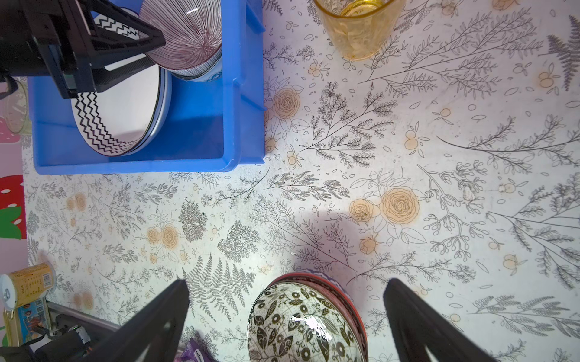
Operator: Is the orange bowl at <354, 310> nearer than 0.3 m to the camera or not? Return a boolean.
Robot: True
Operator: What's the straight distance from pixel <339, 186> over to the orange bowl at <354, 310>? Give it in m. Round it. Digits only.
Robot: 0.12
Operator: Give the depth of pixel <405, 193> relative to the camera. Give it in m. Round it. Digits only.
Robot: 0.23
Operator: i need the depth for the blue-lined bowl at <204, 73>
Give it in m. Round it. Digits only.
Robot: 0.24
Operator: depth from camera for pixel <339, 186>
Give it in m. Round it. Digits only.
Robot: 0.25
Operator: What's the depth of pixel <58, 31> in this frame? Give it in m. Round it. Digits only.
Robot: 0.16
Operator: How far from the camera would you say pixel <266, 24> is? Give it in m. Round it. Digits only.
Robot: 0.27
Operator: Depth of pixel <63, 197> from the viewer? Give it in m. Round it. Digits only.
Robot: 0.46
